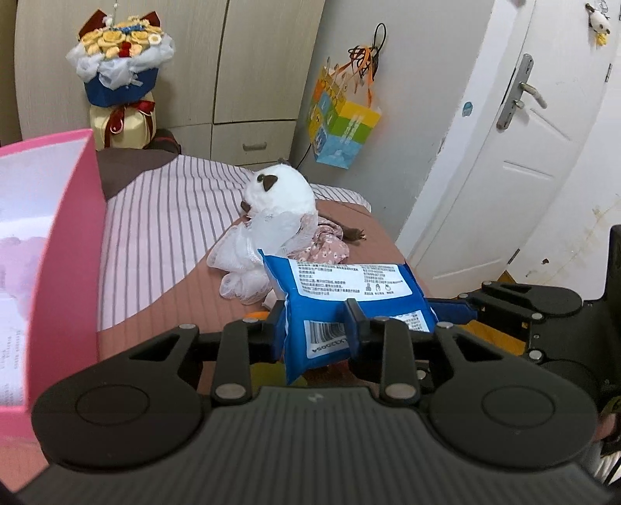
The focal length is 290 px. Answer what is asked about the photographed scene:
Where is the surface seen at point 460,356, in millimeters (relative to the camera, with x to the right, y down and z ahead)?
(42, 33, 69)

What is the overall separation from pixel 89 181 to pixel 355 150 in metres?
0.64

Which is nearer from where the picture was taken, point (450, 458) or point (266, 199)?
point (450, 458)

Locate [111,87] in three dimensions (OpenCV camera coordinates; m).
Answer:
(-0.430, -0.324, 0.443)

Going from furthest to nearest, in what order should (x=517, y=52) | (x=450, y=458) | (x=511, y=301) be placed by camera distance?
1. (x=517, y=52)
2. (x=511, y=301)
3. (x=450, y=458)

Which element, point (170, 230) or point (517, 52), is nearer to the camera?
point (170, 230)

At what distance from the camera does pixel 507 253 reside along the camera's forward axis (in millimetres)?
1148

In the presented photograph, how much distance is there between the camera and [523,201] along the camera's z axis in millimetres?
878

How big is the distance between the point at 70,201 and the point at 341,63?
885mm

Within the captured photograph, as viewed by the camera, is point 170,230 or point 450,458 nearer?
point 450,458

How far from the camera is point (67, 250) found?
14.6 cm

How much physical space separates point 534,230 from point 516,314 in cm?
137.9

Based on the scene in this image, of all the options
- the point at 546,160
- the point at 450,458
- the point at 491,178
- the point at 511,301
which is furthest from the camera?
the point at 546,160

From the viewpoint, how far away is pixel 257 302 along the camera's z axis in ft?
0.84

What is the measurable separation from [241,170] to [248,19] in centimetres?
59.6

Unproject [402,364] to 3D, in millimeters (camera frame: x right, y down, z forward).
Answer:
(23, 33, 68)

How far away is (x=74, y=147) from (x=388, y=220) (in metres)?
0.69

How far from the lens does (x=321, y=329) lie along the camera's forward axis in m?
0.15

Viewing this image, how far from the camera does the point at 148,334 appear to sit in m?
0.20

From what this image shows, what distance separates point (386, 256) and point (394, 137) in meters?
0.43

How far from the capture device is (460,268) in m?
1.03

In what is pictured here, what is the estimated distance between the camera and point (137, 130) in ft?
1.94

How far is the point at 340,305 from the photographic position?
0.16 meters
